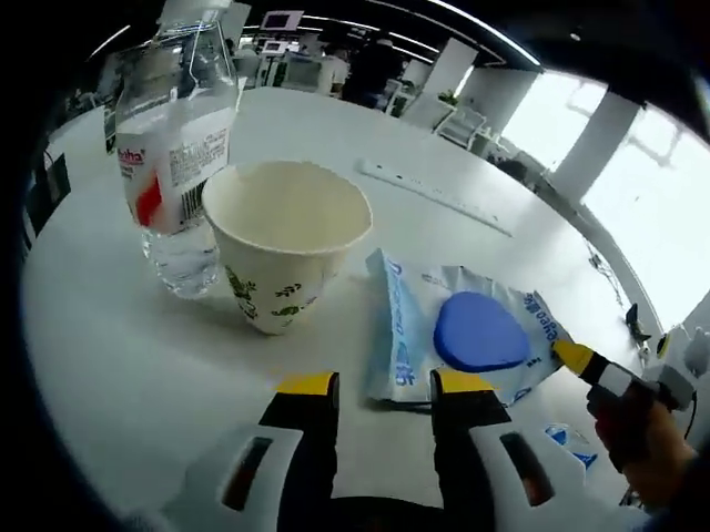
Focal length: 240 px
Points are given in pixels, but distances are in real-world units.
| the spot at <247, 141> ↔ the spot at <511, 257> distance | 17.1 inches. |
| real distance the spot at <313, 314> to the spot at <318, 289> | 2.0 inches. |
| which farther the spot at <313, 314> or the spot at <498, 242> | The spot at <498, 242>. |
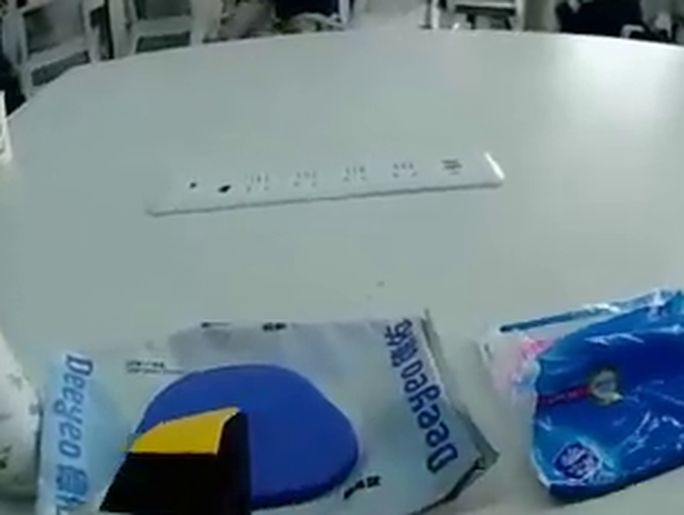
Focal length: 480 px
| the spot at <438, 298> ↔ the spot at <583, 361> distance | 4.2 inches. |
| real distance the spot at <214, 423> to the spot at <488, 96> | 21.0 inches. |
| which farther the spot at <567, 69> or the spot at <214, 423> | The spot at <567, 69>. |
